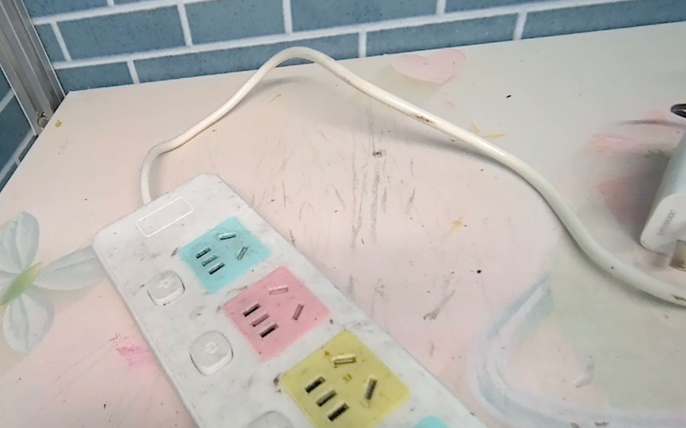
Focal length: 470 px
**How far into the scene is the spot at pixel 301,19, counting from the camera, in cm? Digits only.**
43

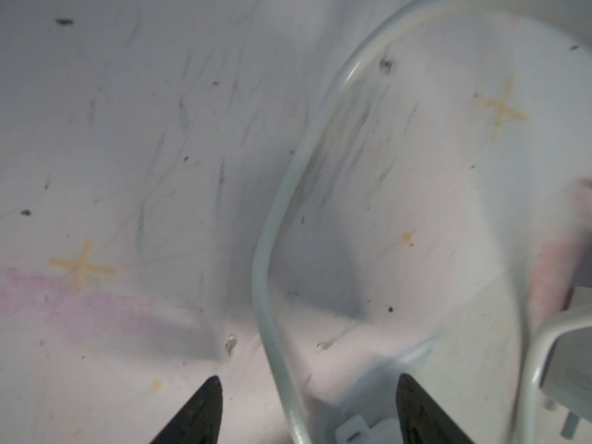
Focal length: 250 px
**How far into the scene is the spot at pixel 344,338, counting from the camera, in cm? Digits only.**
11

